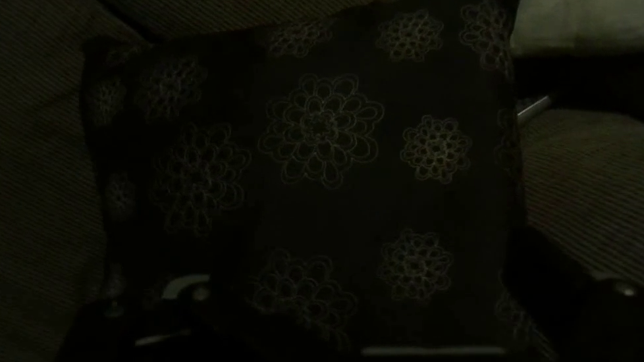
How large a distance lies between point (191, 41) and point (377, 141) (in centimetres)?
20.0

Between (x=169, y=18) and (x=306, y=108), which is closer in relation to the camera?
(x=306, y=108)

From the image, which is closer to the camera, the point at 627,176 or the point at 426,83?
the point at 426,83

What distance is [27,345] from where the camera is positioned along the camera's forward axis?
0.545m

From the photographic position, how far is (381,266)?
1.178 feet

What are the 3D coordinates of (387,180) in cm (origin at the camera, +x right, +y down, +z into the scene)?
(4.9, -0.1, 37.2)

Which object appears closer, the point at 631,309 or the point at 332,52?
the point at 631,309

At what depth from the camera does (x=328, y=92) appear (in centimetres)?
39.5

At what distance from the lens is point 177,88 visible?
0.425 m

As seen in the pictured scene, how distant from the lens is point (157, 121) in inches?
16.80

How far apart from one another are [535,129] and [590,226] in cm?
17.5

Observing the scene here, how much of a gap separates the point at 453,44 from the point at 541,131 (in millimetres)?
240

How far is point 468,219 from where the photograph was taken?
1.191 feet

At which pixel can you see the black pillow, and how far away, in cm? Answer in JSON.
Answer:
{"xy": [319, 209], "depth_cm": 37.6}

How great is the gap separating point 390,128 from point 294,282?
0.141 m

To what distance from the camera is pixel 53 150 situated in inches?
20.26

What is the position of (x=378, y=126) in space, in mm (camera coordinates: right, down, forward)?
(43, -43, 382)

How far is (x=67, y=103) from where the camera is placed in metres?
0.511
